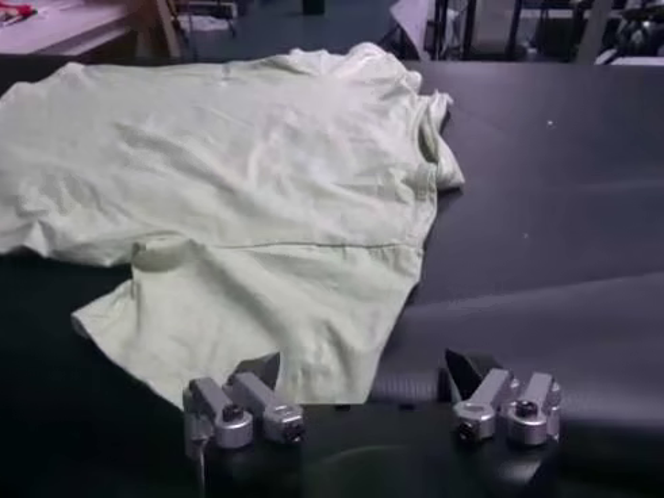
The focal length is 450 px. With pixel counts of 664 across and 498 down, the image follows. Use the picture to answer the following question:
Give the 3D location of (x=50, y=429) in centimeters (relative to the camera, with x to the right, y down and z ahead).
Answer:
(-14.2, 9.1, 22.5)

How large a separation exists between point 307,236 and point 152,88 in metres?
0.373

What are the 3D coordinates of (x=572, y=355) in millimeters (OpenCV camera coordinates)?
(131, 58, 237)

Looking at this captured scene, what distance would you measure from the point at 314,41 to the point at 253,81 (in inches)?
148.50

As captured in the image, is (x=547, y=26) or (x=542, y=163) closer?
(x=542, y=163)

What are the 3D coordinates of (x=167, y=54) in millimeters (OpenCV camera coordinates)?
(-448, -527, 1223)

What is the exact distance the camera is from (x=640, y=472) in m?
0.195

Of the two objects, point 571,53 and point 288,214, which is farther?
point 571,53

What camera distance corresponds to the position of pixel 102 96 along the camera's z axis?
0.541m

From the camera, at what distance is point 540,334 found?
0.250m

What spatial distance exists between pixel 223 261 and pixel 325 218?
8.5 cm

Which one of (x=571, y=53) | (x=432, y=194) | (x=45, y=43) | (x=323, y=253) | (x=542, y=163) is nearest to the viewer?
(x=323, y=253)

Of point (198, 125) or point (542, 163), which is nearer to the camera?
point (542, 163)

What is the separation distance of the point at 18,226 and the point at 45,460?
0.200m

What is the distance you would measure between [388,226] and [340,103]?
0.775 ft

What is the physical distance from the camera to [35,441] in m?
0.221

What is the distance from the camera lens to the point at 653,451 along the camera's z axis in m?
0.198

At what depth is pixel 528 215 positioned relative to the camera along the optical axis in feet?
1.132

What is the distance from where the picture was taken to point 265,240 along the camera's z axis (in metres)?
0.320

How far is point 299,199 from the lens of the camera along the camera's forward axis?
14.09 inches

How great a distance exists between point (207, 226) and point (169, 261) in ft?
0.159

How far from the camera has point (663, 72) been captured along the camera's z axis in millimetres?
584

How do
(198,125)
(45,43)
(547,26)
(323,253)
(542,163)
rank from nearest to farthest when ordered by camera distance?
(323,253) < (542,163) < (198,125) < (45,43) < (547,26)
